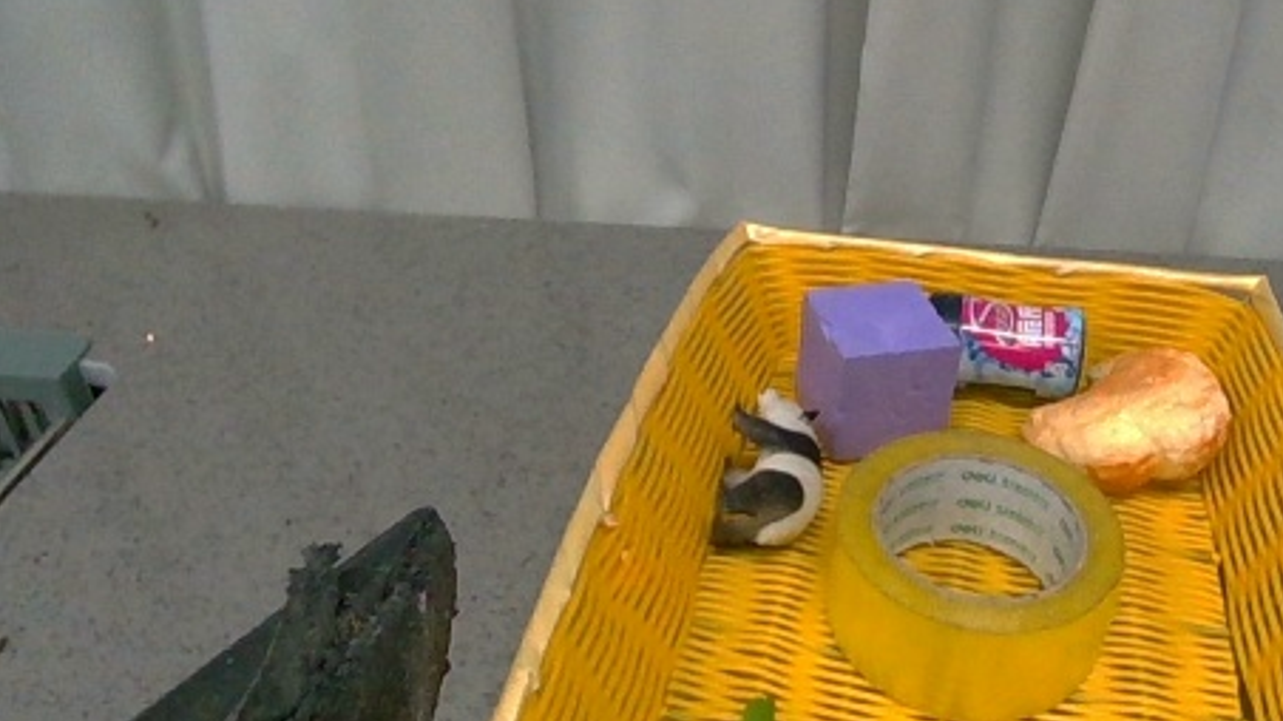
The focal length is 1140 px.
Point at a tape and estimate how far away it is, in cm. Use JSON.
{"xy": [963, 657], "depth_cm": 39.7}
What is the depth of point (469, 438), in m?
0.548
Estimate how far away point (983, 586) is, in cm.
47.6
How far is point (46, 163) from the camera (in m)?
0.727
